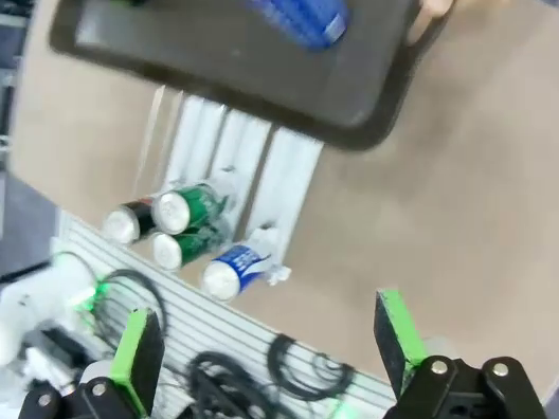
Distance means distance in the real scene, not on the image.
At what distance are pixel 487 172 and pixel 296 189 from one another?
25.9cm

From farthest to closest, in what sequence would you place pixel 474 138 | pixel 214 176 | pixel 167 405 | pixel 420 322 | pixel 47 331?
pixel 47 331, pixel 167 405, pixel 214 176, pixel 420 322, pixel 474 138

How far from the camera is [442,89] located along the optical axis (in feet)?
1.48

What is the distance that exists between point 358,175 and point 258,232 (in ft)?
0.51

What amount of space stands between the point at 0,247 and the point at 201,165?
8.732ft

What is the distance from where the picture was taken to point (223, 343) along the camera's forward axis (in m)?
0.81

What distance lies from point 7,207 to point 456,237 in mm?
2749

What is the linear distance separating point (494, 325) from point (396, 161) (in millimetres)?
276

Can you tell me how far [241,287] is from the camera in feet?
1.46

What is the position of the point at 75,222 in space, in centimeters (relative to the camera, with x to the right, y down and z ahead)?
(-52.8, 3.6, 90.6)

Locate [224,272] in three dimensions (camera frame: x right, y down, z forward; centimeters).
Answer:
(-6.3, 7.3, 43.9)

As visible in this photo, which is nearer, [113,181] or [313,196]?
[313,196]

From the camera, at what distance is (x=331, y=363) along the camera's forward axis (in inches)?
28.42

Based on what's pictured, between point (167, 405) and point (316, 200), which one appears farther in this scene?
point (167, 405)

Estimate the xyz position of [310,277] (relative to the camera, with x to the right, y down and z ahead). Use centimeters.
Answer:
(4.5, 10.0, 55.7)

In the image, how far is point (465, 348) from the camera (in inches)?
19.46

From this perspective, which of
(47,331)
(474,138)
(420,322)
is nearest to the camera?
(474,138)

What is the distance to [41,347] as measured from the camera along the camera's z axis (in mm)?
991

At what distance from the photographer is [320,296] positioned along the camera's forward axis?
55.7 centimetres

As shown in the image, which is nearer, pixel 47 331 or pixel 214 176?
pixel 214 176

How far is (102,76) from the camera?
62.4 centimetres

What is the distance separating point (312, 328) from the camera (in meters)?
0.57

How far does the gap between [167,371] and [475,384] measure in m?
0.94
